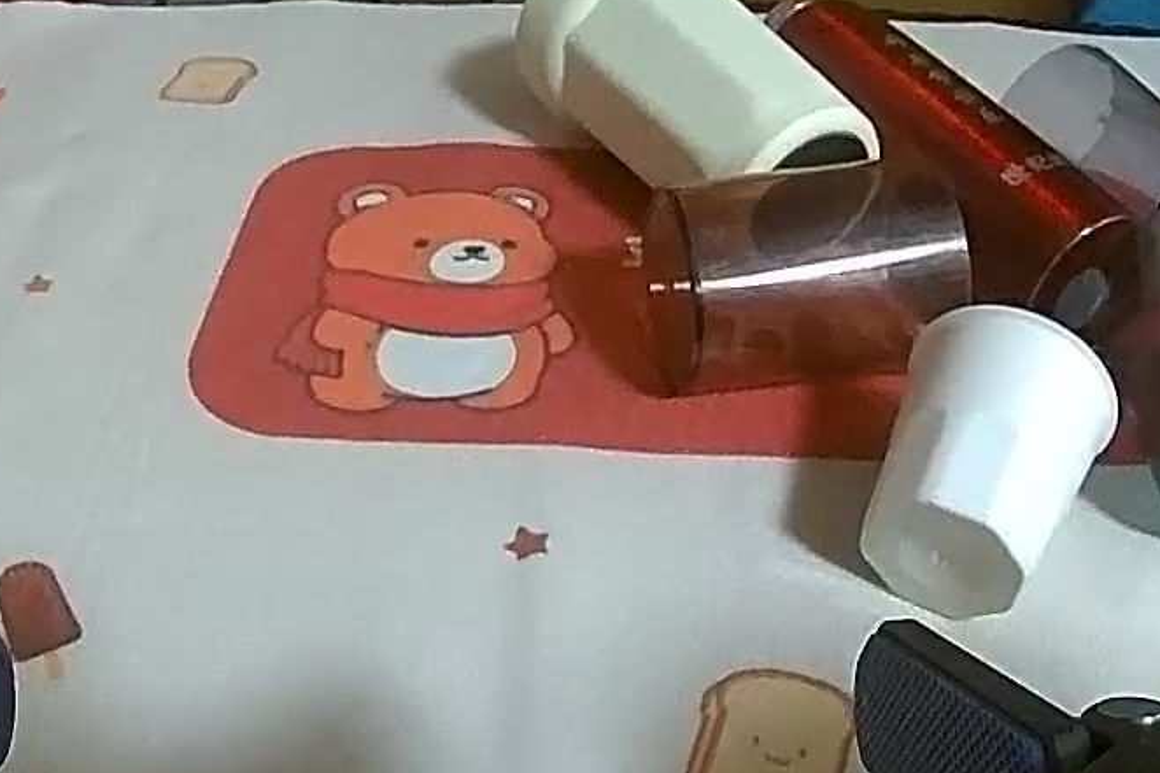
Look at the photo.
In image terms, the vertical direction the glossy red cylindrical cup near [785, 277] must move to reach the white cup near [1010, 411] is down.
Relative to the glossy red cylindrical cup near [785, 277], the white cup near [1010, 411] is on the right in the image.
